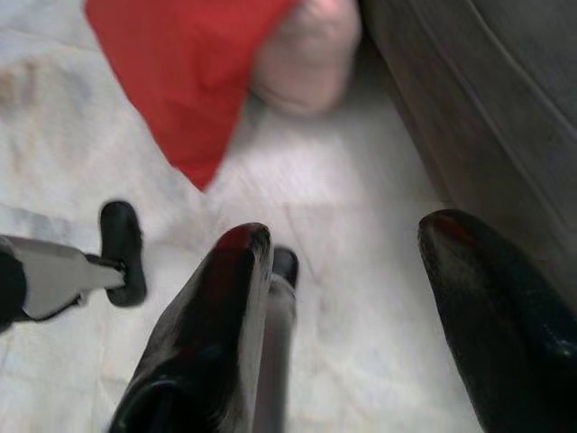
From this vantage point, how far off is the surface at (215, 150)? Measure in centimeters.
The distance from the camera to the surface at (215, 150) is 58.0 cm.
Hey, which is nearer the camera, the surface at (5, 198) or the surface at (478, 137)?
Comparing the surface at (5, 198) and the surface at (478, 137), the smaller distance from the camera belongs to the surface at (478, 137).
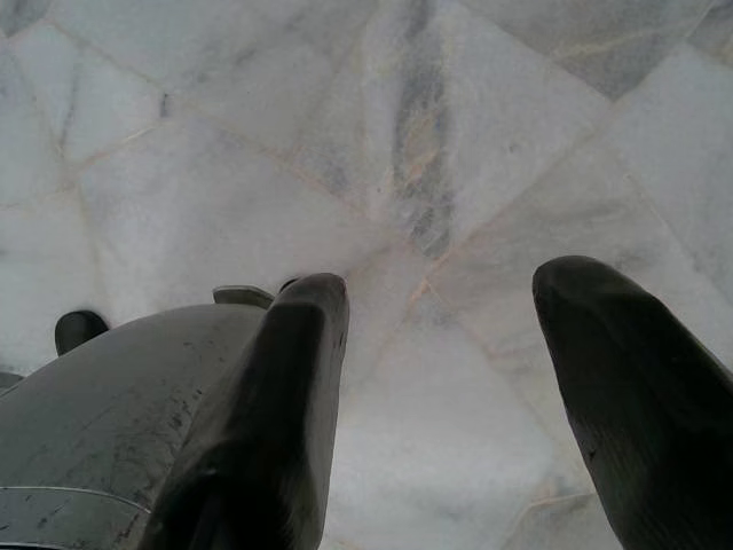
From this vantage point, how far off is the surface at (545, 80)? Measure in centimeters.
The distance from the camera to the surface at (545, 80) is 61.8 cm.
